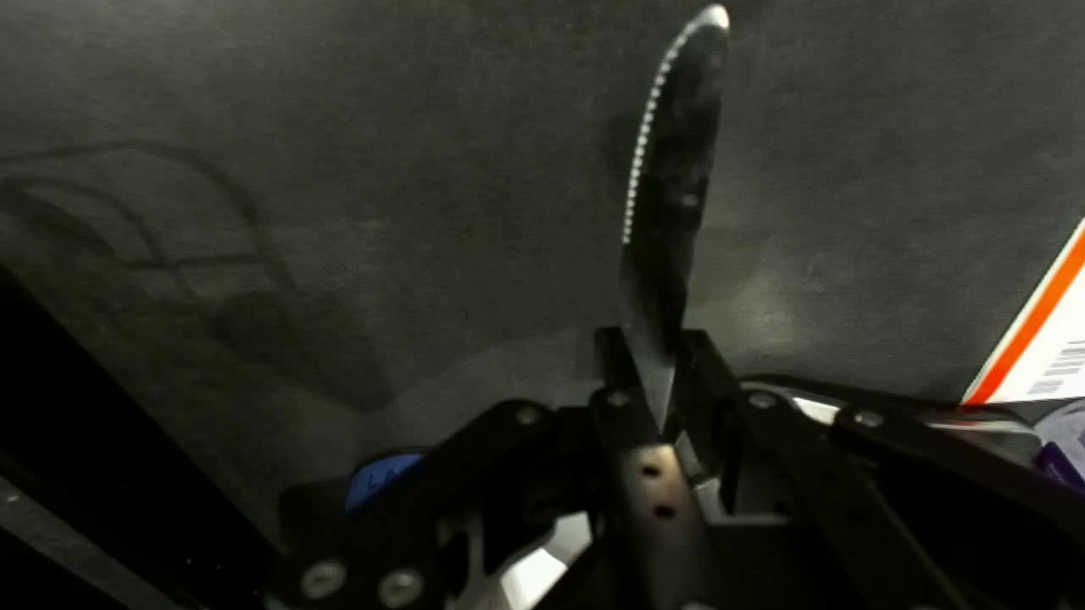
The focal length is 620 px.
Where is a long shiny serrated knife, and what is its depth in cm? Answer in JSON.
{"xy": [676, 138], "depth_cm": 12.7}
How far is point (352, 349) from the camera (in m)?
0.216
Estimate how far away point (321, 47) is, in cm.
14.4
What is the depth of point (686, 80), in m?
0.120
